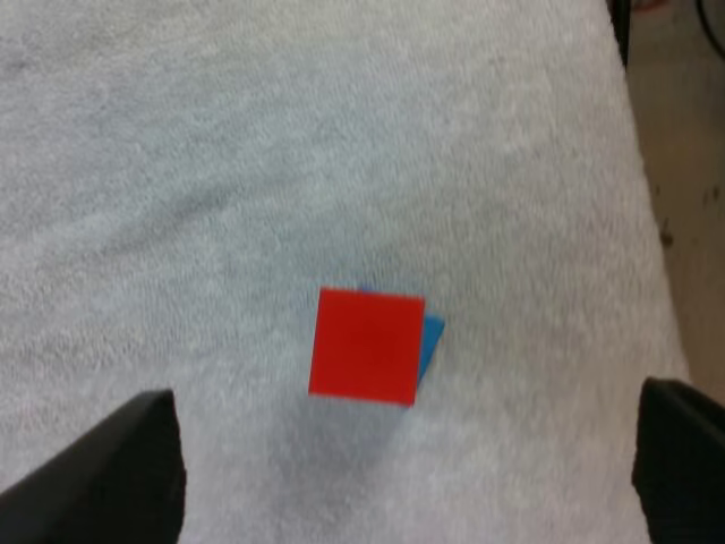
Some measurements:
Could you estimate how far the blue cube at 431,338 is from the camera in centimetres? Answer in JSON. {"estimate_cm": 31.5}
Checking: how far is the red cube at 368,346 from my camera right now in centimetres? Answer in JSON. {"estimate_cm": 25.4}
will need to grip the red cube at 368,346, how wide is it
[centimetres] Answer in JSON. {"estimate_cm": 3.9}
